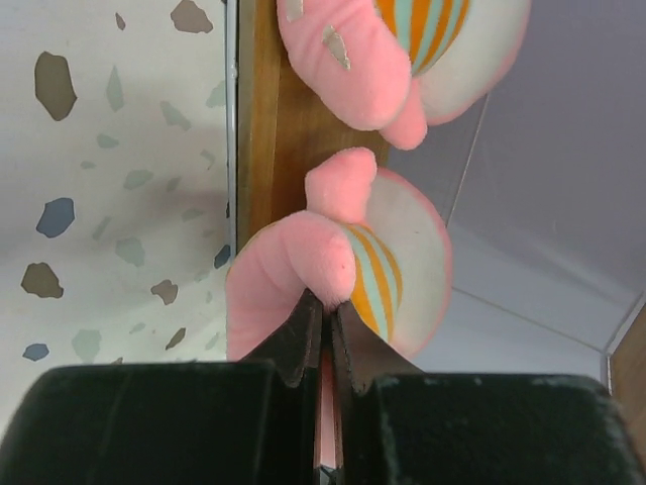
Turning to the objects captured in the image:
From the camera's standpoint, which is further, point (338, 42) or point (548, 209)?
point (548, 209)

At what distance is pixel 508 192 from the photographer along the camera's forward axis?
0.378 meters

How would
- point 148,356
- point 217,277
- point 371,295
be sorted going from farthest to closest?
point 217,277, point 148,356, point 371,295

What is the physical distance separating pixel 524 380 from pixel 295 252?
107 millimetres

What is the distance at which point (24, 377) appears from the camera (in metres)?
0.157

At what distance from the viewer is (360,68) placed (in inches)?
5.76

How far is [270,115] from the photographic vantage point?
202mm

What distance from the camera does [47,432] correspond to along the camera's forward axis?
0.100 ft

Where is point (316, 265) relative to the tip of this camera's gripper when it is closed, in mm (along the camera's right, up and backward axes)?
(-3, 13, 21)

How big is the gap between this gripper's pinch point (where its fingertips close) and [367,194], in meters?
0.055

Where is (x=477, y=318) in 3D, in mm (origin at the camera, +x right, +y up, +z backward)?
(171, -81, -460)

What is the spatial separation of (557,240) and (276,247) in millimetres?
334

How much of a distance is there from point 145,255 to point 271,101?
97mm

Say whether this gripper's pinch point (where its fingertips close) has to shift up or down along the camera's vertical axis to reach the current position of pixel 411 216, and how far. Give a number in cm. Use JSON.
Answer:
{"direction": "up", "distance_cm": 3.3}

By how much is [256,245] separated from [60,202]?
2.86 inches

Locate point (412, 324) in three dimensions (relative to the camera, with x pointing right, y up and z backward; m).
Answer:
(0.035, -0.033, -0.172)

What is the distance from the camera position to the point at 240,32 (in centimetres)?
17.6

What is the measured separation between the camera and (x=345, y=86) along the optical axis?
0.153 metres

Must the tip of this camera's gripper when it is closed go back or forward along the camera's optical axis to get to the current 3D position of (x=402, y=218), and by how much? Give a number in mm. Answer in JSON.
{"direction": "forward", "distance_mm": 34}

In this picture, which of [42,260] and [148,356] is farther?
[148,356]

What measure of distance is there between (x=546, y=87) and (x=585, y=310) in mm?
219

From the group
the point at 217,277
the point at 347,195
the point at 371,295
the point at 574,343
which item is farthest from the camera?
the point at 574,343

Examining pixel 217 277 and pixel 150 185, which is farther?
pixel 217 277

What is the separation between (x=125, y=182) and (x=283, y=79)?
9.2 cm

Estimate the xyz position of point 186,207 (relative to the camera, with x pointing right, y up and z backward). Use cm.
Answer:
(-7.2, 2.0, -19.6)

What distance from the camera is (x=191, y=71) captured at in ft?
0.554

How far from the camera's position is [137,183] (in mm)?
168
